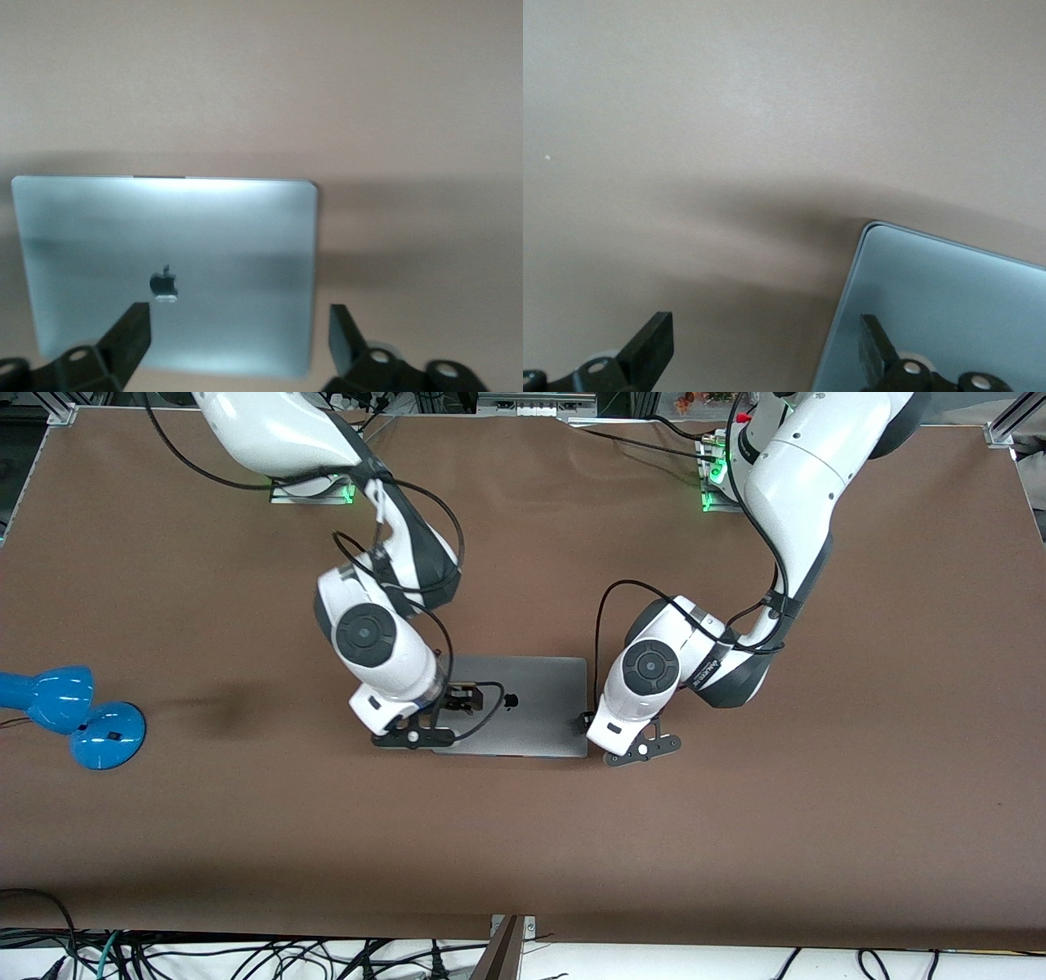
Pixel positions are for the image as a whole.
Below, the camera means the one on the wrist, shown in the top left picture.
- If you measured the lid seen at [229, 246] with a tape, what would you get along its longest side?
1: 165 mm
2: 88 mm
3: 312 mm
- 3
